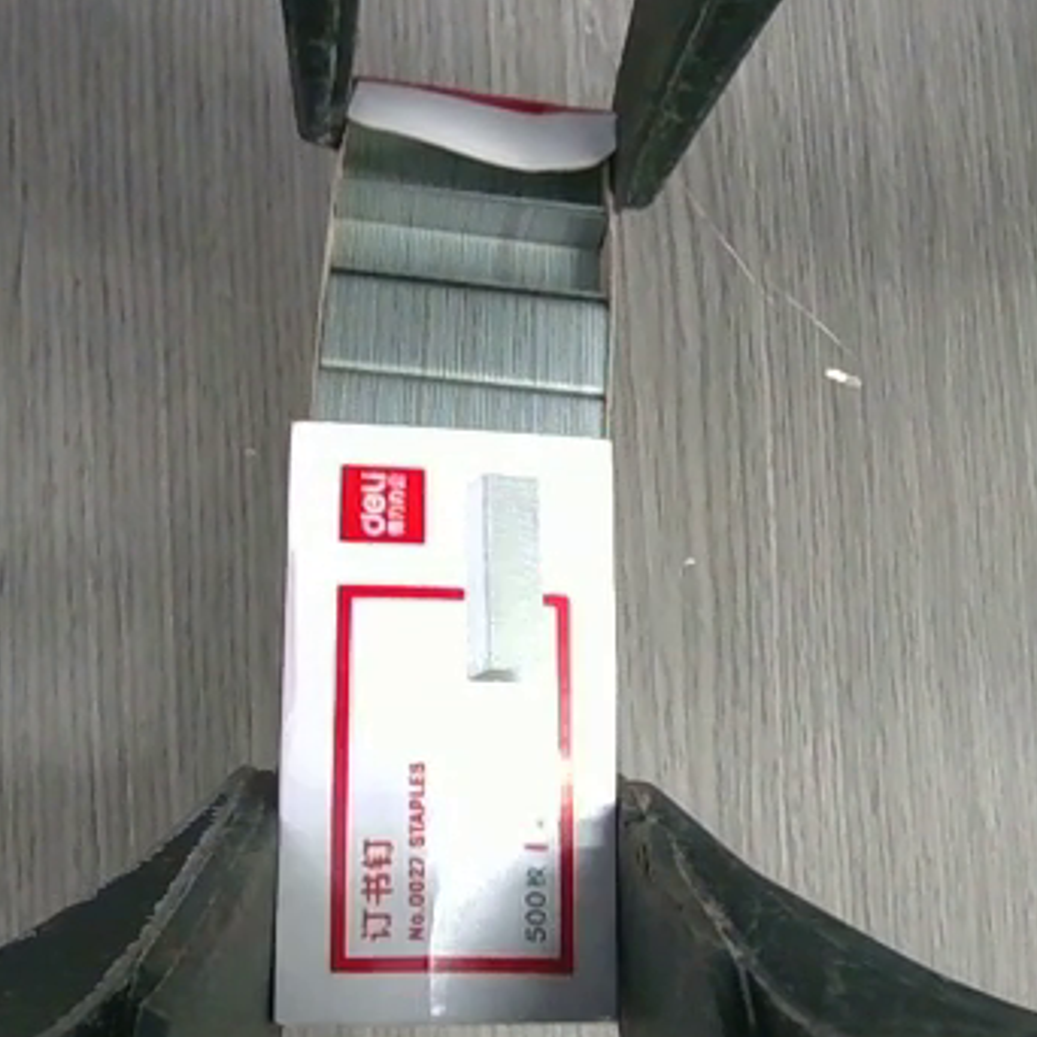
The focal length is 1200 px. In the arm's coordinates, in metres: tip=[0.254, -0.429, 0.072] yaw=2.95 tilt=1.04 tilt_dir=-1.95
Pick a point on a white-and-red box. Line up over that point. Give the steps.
White-and-red box: at (447, 795)
Where the gripper would land: (446, 804)
Offset right in the image ≈ -0.005 m
Offset up in the image ≈ 0.000 m
Image right, in the arm's axes = (cos(yaw), sin(yaw)) = (cos(2.95), sin(2.95)) = (-0.982, 0.190)
Image up, in the arm's axes = (-sin(yaw), cos(yaw)) = (-0.190, -0.982)
Move = offset right · image right + offset up · image up = -0.005 · (-0.982, 0.190) + 0.000 · (-0.190, -0.982) = (0.005, -0.001) m
Goal = tip + move = (0.254, -0.429) + (0.005, -0.001) = (0.259, -0.430) m
Length of the move = √(0.005² + (-0.001)²) = 0.005 m
Already lined up (within 0.02 m)? 0.005 < 0.02, so yes
